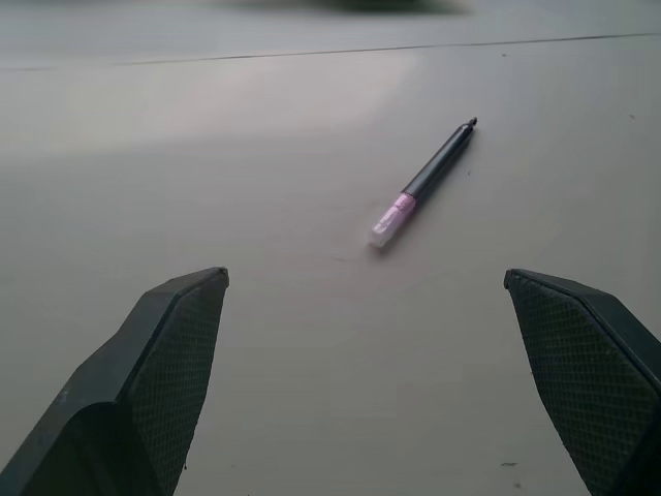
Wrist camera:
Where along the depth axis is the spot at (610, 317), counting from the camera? 68 millimetres
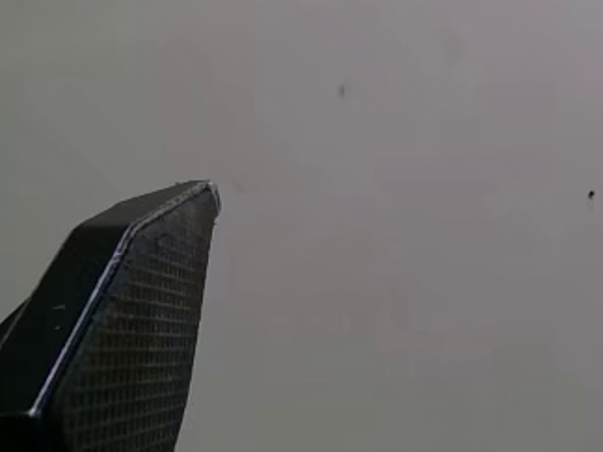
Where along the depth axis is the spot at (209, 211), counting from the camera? 102 millimetres
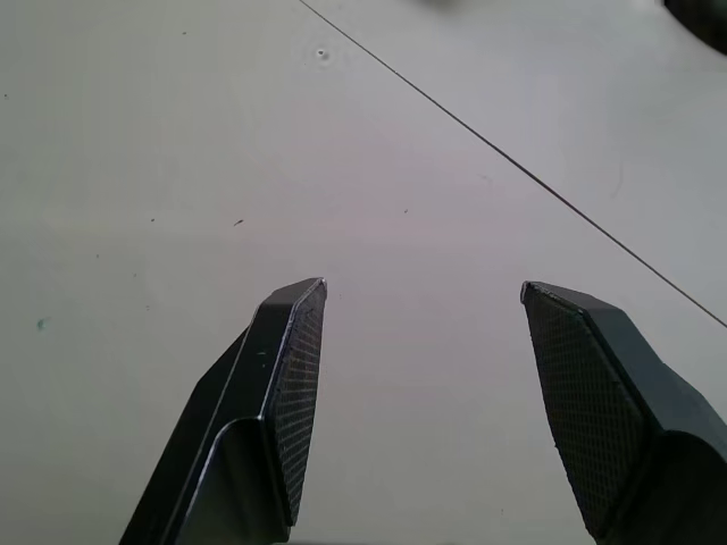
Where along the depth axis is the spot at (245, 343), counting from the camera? 70 millimetres
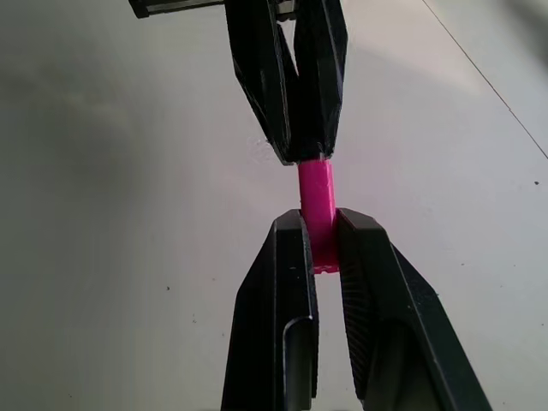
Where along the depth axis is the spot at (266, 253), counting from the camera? 74 millimetres
